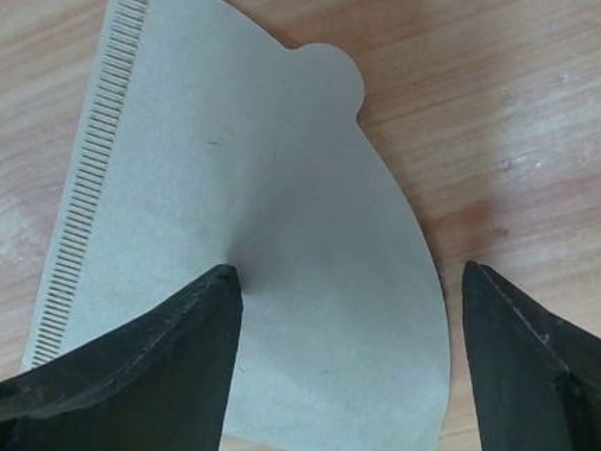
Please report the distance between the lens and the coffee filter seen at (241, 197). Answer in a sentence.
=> In this image, the depth of the coffee filter seen at (241, 197) is roughly 14.3 centimetres.
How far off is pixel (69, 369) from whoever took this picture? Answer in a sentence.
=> Measured from the camera, pixel (69, 369) is 8.5 centimetres away.
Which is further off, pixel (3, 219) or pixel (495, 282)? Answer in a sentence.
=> Given pixel (3, 219) and pixel (495, 282), the farther one from the lens is pixel (3, 219).
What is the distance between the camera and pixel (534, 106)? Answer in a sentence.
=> The depth of pixel (534, 106) is 12.8 centimetres.
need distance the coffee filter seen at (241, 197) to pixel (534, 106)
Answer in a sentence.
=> The distance from the coffee filter seen at (241, 197) to pixel (534, 106) is 7.0 centimetres.
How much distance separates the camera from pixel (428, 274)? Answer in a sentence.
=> From where the picture was taken, pixel (428, 274) is about 14.8 centimetres away.
